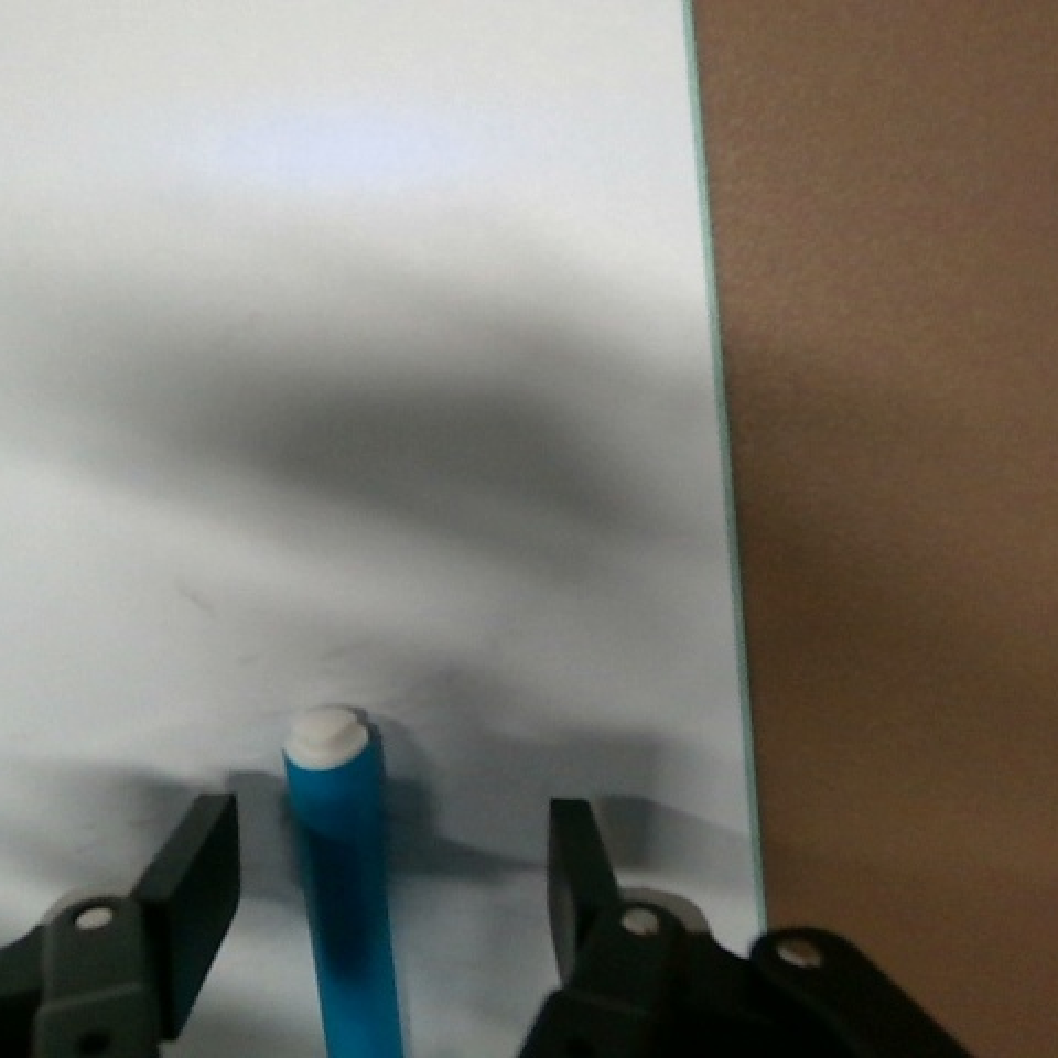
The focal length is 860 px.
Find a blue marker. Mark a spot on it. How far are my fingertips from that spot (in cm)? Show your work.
Where the fingertips would meet: at (398, 843), depth ≈ 16.4 cm
Blue marker: at (329, 750), depth ≈ 15.0 cm
Forward = object depth − fingertip depth = 15.0 − 16.4 = -1.4 cm
Right of the fingertips ≈ -1.1 cm
Down from the fingertips ≈ -2.1 cm
Straight-line distance = √(forward² + right² + down²) = √((-1.4)² + (-1.1)² + (-2.1)²) = 2.8 cm
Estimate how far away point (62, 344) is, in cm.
14.7
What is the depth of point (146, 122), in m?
0.138
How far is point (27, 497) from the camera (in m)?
0.154
